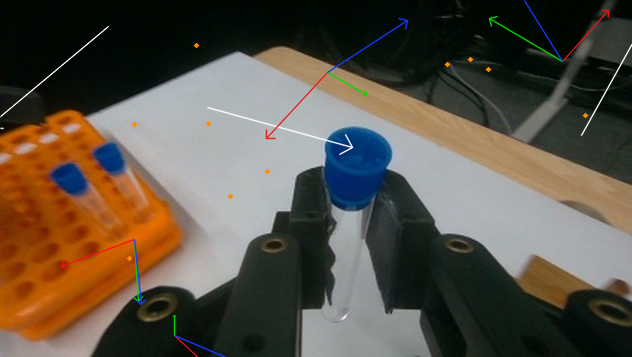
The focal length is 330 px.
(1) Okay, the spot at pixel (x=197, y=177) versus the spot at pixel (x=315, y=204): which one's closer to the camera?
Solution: The closer one is the spot at pixel (x=315, y=204).
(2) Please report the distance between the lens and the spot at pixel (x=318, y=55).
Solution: The camera is 158.5 cm from the spot at pixel (x=318, y=55).
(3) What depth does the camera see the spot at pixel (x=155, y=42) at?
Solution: Around 102.4 cm.
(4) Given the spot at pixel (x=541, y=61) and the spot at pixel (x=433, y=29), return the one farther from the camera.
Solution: Probably the spot at pixel (x=541, y=61).
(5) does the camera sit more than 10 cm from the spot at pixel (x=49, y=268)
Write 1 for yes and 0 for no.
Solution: 1
